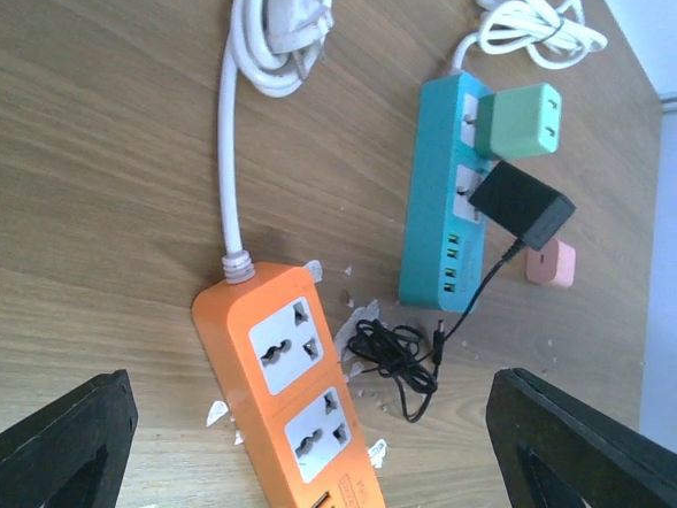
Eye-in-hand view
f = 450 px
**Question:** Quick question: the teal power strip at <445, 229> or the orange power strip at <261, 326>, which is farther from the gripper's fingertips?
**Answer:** The teal power strip

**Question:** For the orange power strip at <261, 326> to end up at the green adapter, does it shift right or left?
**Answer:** Right

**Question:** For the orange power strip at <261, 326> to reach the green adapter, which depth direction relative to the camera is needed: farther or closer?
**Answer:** Farther

